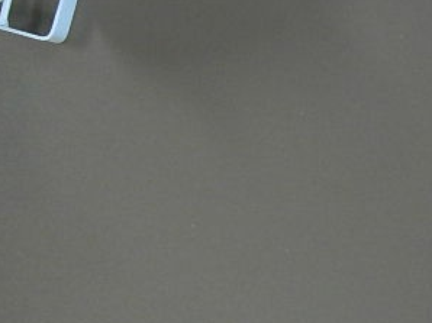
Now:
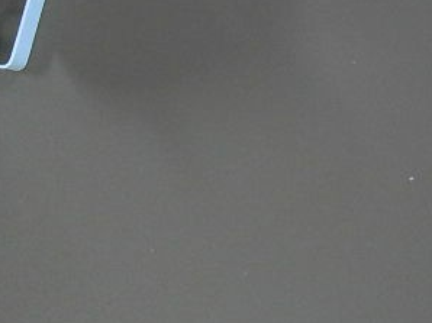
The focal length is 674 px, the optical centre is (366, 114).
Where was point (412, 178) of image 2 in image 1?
out of view
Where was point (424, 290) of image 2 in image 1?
out of view
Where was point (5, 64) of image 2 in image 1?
[45, 36]
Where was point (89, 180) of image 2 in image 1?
[130, 155]
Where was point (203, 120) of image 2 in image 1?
[246, 96]
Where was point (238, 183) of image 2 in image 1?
[281, 160]
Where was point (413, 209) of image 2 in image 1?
out of view
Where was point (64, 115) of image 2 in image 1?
[106, 88]
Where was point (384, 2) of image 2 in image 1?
out of view
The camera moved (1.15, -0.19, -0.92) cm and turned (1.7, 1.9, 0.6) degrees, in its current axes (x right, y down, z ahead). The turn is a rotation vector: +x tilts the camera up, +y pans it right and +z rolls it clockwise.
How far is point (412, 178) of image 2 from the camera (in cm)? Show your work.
Match in image 1: out of view, so can't triangulate
Depth by eye ≈ 33.2 cm
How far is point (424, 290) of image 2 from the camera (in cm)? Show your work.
Match in image 1: out of view, so can't triangulate
Depth by eye ≈ 33.0 cm
